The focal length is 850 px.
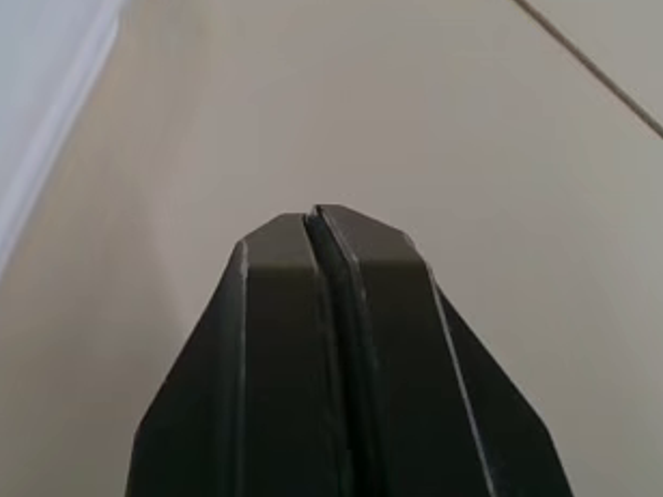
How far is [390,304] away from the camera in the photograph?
0.230ft

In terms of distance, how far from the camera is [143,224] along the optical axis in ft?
0.401

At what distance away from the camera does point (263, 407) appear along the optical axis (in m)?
0.061

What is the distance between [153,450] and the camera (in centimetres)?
6.2

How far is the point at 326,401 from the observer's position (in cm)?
6.3

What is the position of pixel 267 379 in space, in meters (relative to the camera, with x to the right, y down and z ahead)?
(-0.005, 0.010, 0.063)

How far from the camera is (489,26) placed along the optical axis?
179 mm

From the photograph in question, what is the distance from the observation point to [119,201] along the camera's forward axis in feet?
0.400

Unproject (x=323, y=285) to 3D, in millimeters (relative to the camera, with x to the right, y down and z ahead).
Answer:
(-1, 3, 75)

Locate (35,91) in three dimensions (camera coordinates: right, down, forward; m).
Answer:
(-0.042, -0.022, 0.116)

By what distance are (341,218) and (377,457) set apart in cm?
3.3

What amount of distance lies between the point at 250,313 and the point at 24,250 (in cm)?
5.5

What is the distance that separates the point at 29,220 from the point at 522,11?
118 mm

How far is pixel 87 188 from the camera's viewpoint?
0.120 meters

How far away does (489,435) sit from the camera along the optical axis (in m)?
0.063
